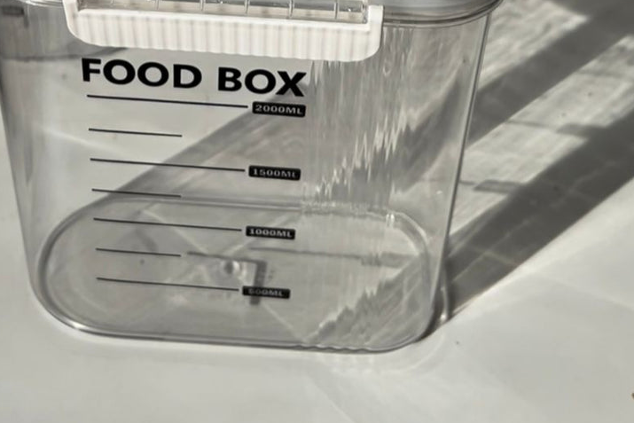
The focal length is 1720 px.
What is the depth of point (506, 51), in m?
0.85
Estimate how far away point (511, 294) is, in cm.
71.9
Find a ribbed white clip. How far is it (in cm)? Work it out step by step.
Pixel: (223, 32)
Opposite edges: (68, 22), (379, 43)
Size in pixels = √((379 - 68)² + (43 - 22)²) = 312 px
Physical size ≈ 10.7 cm
Depth = focal length · physical size / size in pixels = 1720 · 10.7 / 312 = 59.0 cm
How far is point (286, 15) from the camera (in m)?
0.59
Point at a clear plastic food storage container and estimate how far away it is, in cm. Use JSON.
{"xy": [199, 65], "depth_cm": 62.9}
